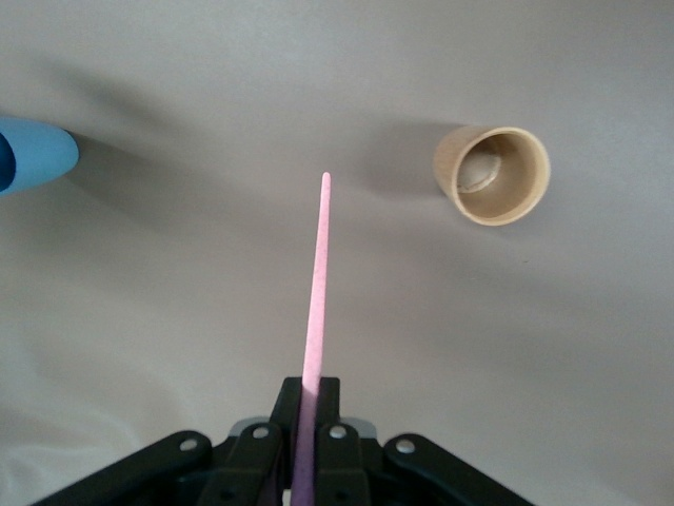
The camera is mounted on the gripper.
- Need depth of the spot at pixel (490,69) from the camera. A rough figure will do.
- Depth: 43 cm.
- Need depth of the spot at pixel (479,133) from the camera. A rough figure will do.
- Depth: 37 cm.
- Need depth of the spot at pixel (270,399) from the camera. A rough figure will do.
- Depth: 59 cm.
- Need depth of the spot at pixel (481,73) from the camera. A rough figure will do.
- Depth: 43 cm.
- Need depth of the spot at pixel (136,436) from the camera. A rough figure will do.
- Depth: 63 cm.
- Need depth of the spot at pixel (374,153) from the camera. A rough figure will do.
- Depth: 47 cm.
